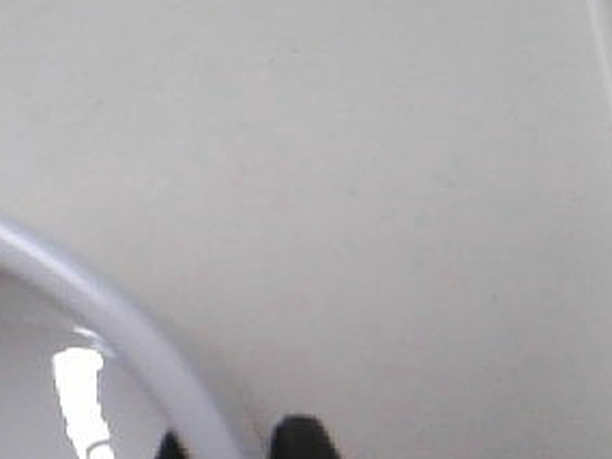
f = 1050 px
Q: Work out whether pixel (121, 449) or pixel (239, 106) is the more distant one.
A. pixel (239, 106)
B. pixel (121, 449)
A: A. pixel (239, 106)
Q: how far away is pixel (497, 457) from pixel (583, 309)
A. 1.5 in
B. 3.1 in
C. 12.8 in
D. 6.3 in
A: A. 1.5 in
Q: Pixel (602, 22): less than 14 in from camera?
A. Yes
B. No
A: A. Yes
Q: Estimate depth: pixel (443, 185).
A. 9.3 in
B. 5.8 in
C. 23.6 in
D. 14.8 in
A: A. 9.3 in
